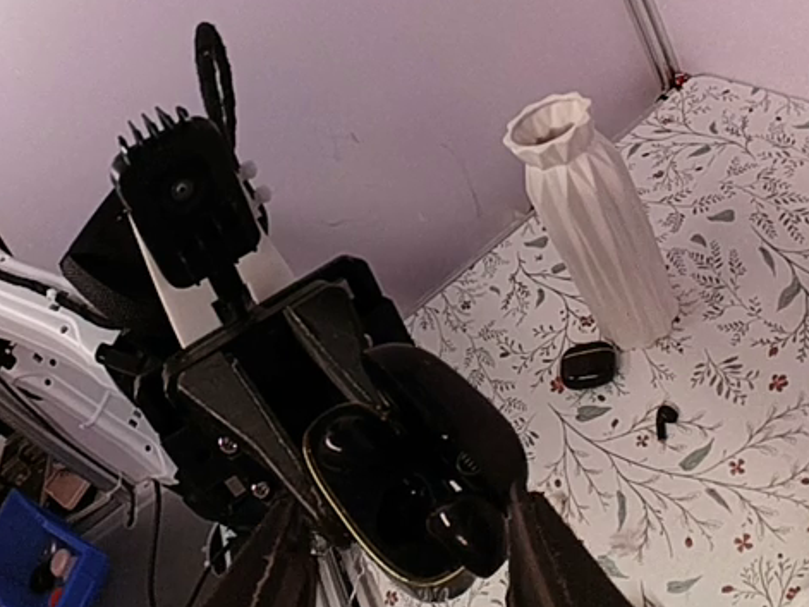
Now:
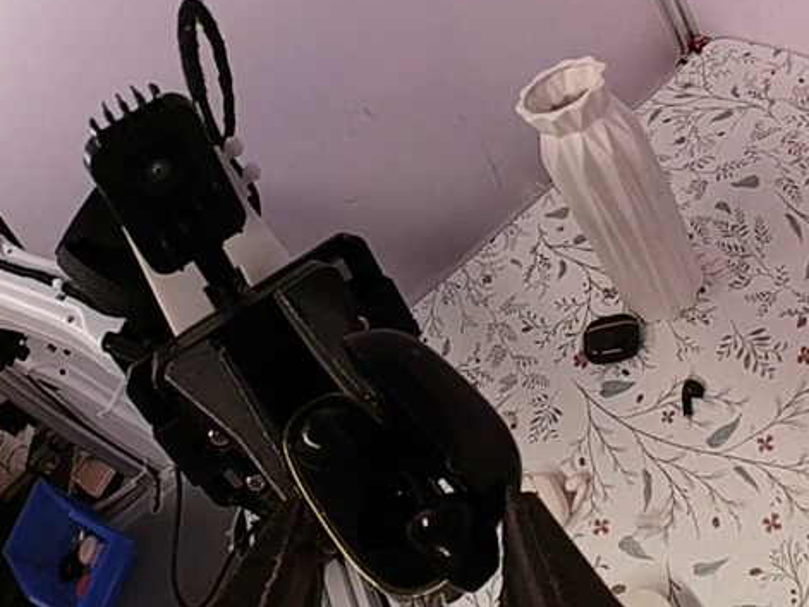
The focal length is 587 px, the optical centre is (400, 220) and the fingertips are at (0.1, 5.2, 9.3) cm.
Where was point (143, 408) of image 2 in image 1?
[151, 416]
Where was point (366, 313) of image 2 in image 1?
[370, 331]
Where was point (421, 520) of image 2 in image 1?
[439, 514]
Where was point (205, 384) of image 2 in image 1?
[219, 393]
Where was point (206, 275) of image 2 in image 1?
[218, 291]
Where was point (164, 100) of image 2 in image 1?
[192, 123]
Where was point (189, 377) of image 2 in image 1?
[203, 387]
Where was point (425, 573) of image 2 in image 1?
[441, 563]
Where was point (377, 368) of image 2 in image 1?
[397, 378]
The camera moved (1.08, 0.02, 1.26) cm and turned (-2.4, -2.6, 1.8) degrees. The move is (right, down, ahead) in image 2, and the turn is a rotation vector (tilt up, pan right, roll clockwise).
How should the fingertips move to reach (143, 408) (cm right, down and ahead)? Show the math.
In image 1: (151, 416)
Lens distortion: significant, but it mostly cancels in the depth
Corrected for the turn = (151, 416) rotated by (2.4, 2.6, -1.8) degrees = (191, 393)
Disparity in x = 191 - 143 = 48 px
Pixels from centre = 191 - 400 = -209 px
Depth = (focal length * move right - pixels from centre * move ahead) / disparity = (587 * 1.08 - (-209) * 1.26) / 48 = (633.96 - (-263.34)) / 48 = 897.3 / 48 = 18.7 cm
Right of the camera: about -9.1 cm
Down from the camera: about 6.7 cm
From the fingertips = (right, down, depth) - fingertips = (-9.1, 6.7, 18.7) - (0.1, 5.2, 9.3) = (-9.2, 1.5, 9.4) cm
Between the fingers? no
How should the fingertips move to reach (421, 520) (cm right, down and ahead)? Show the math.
In image 1: (439, 514)
Lens distortion: significant, but it mostly cancels in the depth
Corrected for the turn = (439, 514) rotated by (2.4, 2.6, -1.8) degrees = (474, 483)
Disparity in x = 474 - 421 = 53 px
Pixels from centre = 474 - 400 = 74 px
Depth = (focal length * move right - pixels from centre * move ahead) / disparity = (587 * 1.08 - 74 * 1.26) / 53 = (633.96 - 93.24) / 53 = 540.72 / 53 = 10.2 cm
Right of the camera: about 0.4 cm
Down from the camera: about 5.7 cm
From the fingertips = (right, down, depth) - fingertips = (0.4, 5.7, 10.2) - (0.1, 5.2, 9.3) = (0.3, 0.5, 0.9) cm
Between the fingers? maybe
